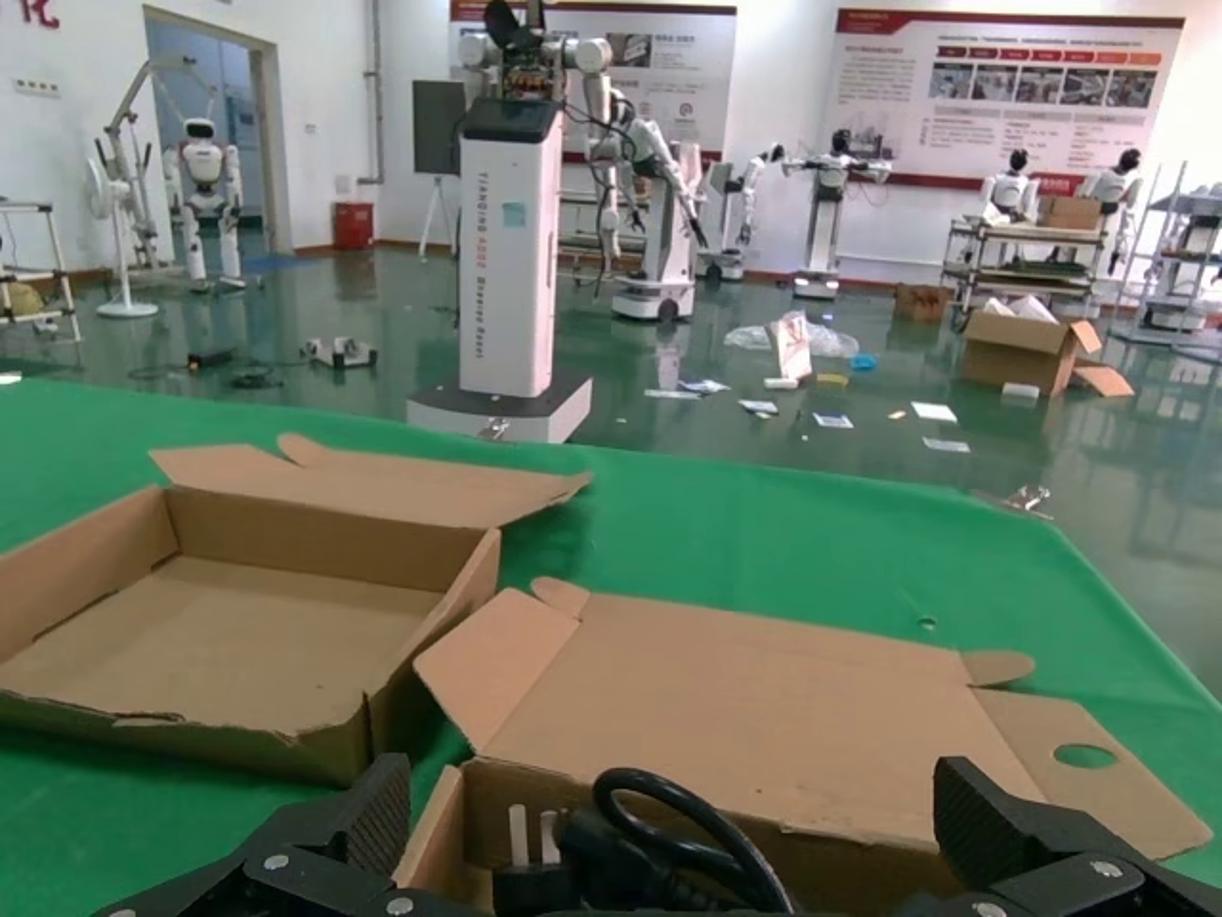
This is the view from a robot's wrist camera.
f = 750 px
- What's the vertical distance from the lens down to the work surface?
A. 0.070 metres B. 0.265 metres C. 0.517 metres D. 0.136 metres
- B
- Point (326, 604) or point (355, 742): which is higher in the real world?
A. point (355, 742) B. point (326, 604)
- A
